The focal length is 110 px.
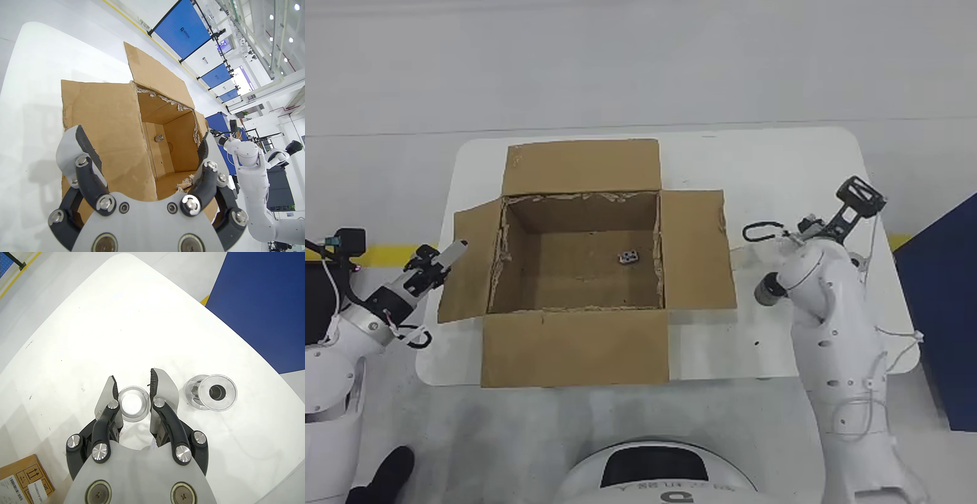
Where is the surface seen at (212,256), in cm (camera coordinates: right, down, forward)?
(57.8, -107.4, 92.3)

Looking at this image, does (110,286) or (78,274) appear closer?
(110,286)

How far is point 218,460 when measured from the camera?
0.181 metres

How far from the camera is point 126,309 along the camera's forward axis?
0.244 m

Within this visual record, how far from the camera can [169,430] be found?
0.234 ft

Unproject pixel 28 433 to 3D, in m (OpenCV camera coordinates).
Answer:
(-0.293, 0.138, 0.258)

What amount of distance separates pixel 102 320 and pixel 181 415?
256 millimetres

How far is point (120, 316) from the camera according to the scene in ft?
0.804

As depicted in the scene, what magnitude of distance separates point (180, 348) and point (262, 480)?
0.262 m

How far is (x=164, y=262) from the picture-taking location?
0.991m

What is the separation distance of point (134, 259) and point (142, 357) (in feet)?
0.826

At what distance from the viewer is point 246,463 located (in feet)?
0.567

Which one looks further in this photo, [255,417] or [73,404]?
[73,404]

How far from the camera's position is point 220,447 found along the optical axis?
0.183 metres

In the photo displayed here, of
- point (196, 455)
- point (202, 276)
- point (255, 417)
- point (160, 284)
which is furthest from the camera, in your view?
point (202, 276)

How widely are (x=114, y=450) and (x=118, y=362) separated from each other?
0.190m

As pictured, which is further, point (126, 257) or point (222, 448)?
point (126, 257)

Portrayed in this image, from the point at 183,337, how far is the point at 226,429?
0.578ft

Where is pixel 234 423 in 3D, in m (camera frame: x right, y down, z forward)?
(0.141, 0.078, 0.184)

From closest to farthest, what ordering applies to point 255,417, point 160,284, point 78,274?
point 255,417 → point 160,284 → point 78,274

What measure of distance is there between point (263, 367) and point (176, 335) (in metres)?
0.161

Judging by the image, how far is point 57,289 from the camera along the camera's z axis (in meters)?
1.224

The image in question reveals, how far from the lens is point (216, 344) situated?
0.203 meters
